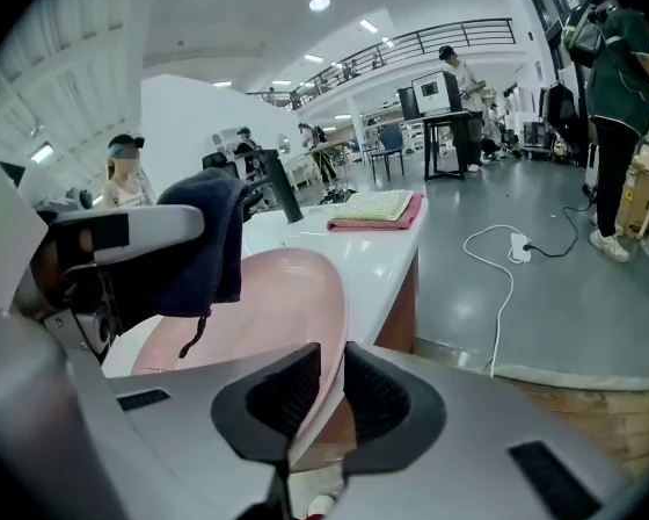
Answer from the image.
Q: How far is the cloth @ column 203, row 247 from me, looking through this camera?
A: 11.5 cm
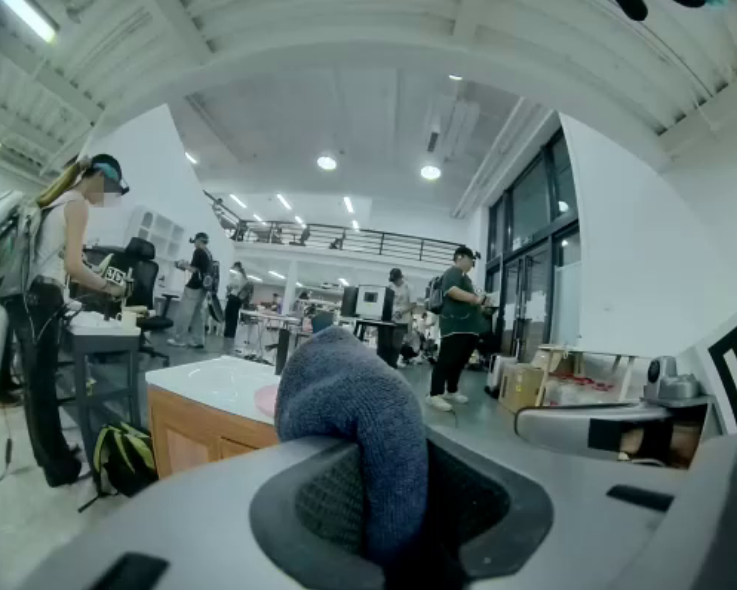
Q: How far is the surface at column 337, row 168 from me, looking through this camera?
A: 546.8 cm
